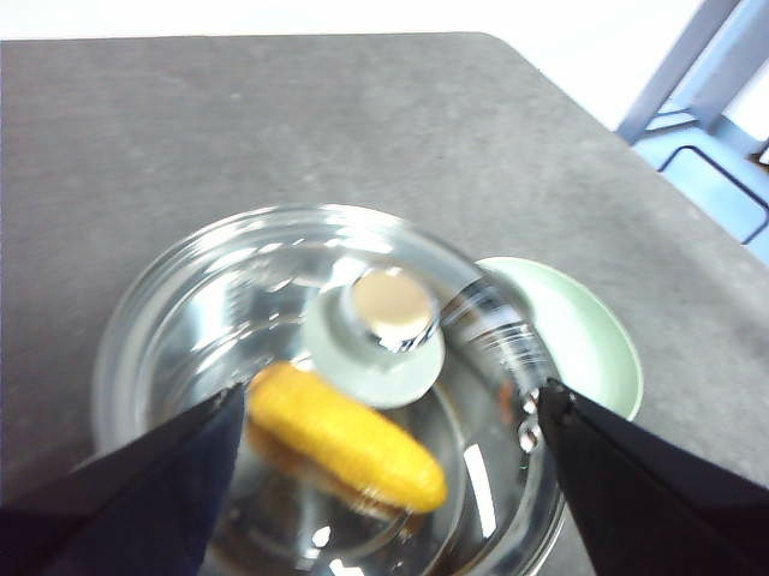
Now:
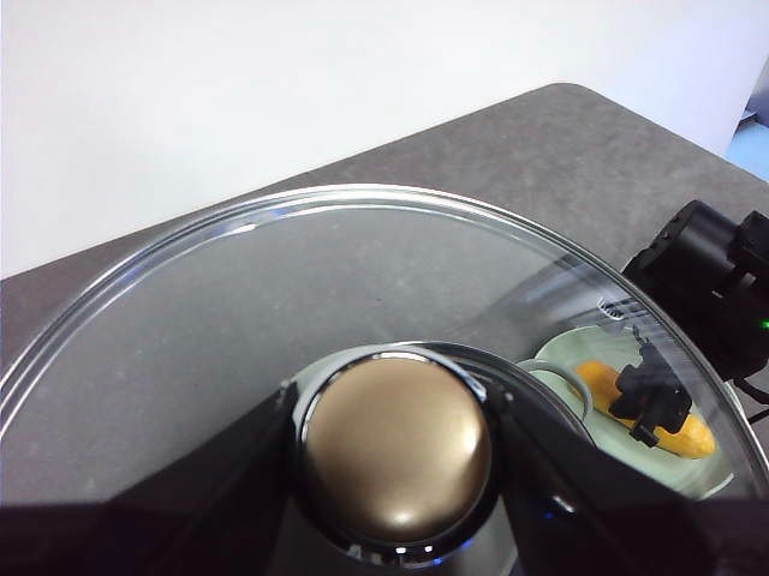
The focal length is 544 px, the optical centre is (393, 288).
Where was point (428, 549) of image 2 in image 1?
moved
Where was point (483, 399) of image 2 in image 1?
on the gripper
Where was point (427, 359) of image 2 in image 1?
moved
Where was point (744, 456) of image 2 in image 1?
moved
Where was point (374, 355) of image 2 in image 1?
moved
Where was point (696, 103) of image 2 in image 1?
[588, 101]
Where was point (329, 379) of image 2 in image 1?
moved
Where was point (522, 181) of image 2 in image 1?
[445, 112]
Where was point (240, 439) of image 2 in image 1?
on the gripper
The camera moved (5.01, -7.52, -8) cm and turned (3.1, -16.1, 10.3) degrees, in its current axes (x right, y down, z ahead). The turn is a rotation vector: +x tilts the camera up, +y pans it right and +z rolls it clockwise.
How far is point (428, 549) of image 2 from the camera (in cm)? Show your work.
Same point in image 1: it moved, so can't triangulate
Estimated depth ~ 9.6 cm
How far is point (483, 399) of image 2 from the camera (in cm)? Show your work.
Same point in image 1: it moves with the camera, so can't triangulate
Estimated depth ~ 11.6 cm
